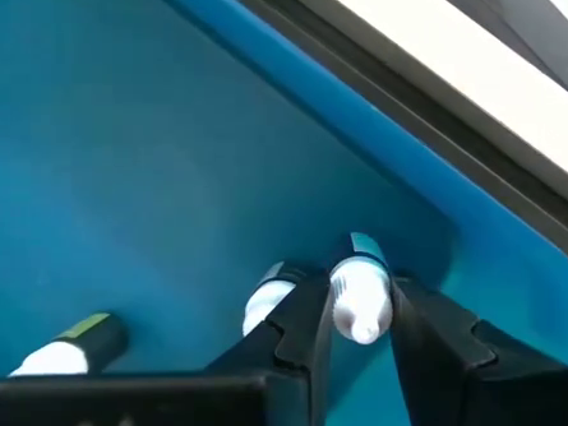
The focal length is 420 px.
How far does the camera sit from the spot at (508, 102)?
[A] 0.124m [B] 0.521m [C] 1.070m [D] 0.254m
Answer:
[A]
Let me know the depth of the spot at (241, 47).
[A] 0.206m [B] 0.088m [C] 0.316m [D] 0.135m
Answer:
[D]
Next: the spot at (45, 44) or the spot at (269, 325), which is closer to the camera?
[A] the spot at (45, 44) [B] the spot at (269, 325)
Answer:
[B]
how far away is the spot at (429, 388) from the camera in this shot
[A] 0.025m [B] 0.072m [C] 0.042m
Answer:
[B]
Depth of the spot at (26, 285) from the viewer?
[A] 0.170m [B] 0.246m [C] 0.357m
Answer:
[A]
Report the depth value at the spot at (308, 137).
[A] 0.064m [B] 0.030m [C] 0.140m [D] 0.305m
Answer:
[C]
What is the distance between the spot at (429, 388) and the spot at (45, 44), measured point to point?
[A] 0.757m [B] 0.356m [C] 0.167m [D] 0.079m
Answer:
[C]
